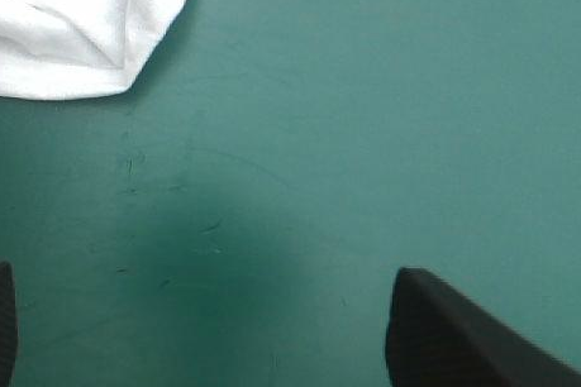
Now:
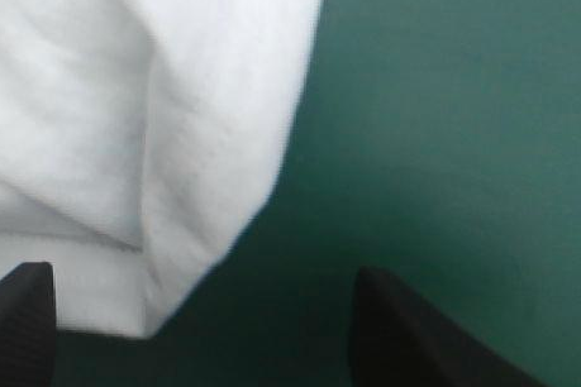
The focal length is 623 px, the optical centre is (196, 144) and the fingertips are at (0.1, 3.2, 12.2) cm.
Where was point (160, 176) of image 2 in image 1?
[135, 9]
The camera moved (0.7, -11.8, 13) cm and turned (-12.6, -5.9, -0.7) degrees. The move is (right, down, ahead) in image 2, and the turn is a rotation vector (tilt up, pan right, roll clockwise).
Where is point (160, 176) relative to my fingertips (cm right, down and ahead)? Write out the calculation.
Same point in image 1: (135, 9)
Lens distortion: small
With the camera's turn undone = (135, 9) rotated by (12.6, 5.9, 0.7) degrees = (200, -144)
Disparity in y = -144 − 176 = -320 px
Pixels from centre = -144 − 144 = -288 px
Depth = (focal length × move down − pixels from centre × move ahead) / disparity = (623 × (-11.8) − (-288) × 13) / (-320) = (-7351.4 − (-3744)) / (-320) = -3607.4 / (-320) = 11.3 cm
Right of the camera = (x − centre x) × depth / focal length = (160 − 196) × 11.3 / 623 = -0.7 cm
Down from the camera = (y − centre y) × depth / focal length = (176 − 144) × 11.3 / 623 = 0.6 cm
From the fingertips = (right, down, depth) − fingertips = (-0.7, 0.6, 11.3) − (0.1, 3.2, 12.2) = (-0.8, -2.6, -0.9) cm
Is that point where the fingertips would close? no
